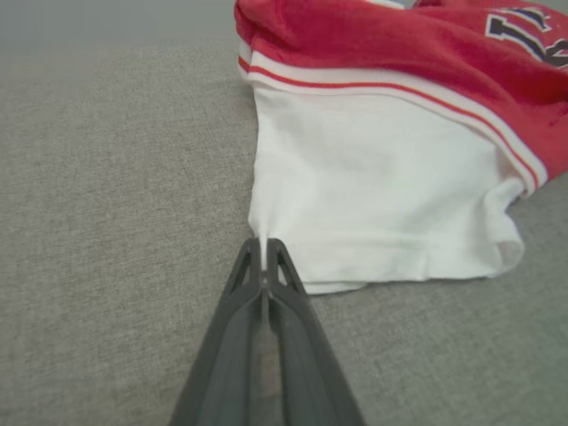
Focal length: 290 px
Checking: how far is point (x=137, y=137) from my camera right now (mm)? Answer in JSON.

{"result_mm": 146}

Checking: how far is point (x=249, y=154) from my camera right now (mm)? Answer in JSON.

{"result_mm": 143}

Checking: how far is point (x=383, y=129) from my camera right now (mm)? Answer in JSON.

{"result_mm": 129}

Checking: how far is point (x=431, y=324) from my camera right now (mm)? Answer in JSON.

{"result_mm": 105}

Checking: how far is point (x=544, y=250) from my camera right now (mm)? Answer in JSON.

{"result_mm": 126}

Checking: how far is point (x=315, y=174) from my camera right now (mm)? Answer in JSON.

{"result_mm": 126}

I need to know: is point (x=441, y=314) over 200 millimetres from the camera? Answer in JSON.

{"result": false}

